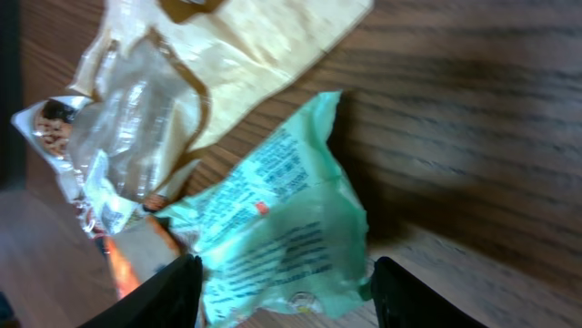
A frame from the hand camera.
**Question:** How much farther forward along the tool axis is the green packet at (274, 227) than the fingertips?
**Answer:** 1.4 centimetres in the pointing direction.

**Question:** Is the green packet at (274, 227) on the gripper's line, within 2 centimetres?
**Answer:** yes

